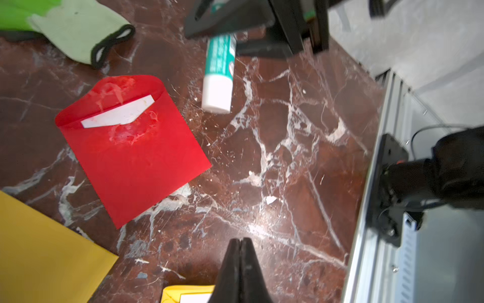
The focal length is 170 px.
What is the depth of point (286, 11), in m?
0.098
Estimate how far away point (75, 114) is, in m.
0.165
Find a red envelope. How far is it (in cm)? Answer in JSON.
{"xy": [140, 158], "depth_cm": 18.4}
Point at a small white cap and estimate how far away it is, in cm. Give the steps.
Position in the image: (217, 84)
Endpoints: (202, 92), (231, 95)
Size in pixels = sqrt((231 - 202)**2 + (95 - 92)**2) = 29 px
Actual size ~ 2.3 cm
Depth = focal length * actual size / size in pixels = 170 * 2.3 / 29 = 13.5 cm
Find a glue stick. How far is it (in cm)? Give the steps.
Position in the image: (220, 47)
Endpoints: (205, 72), (233, 74)
Size in pixels = sqrt((233 - 205)**2 + (74 - 72)**2) = 28 px
Actual size ~ 2.2 cm
Depth = focal length * actual size / size in pixels = 170 * 2.2 / 28 = 13.4 cm
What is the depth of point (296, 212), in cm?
24.0
